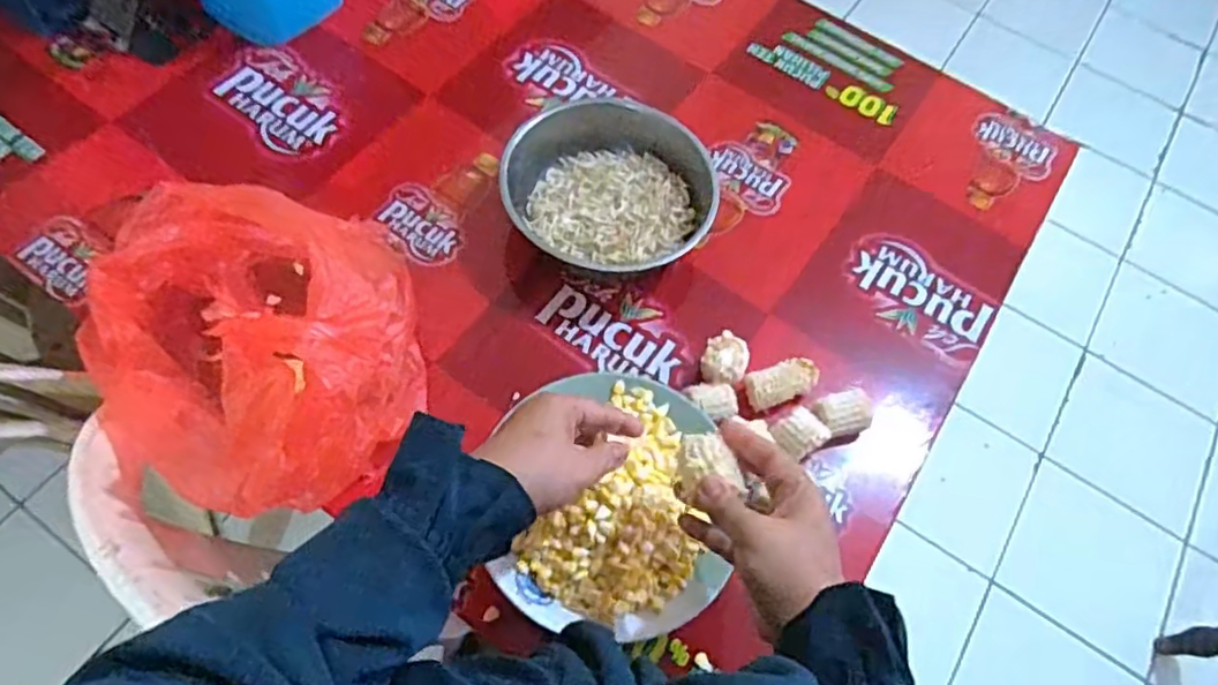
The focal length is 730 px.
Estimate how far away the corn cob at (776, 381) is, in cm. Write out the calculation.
Edge pixels: (746, 395), (819, 370)
True size ≈ 6.9 cm
Size in the image = √((819 − 746)² + (395 − 370)²) = 77 px
Depth = focal length × true size ÷ size in the image = 730 × 6.9 ÷ 77 = 65.4 cm
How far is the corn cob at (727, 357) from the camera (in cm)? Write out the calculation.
Edge pixels: (725, 329), (725, 383)
True size ≈ 4.8 cm
Size in the image = 383 − 329 = 54 px
Depth = focal length × true size ÷ size in the image = 730 × 4.8 ÷ 54 = 64.9 cm
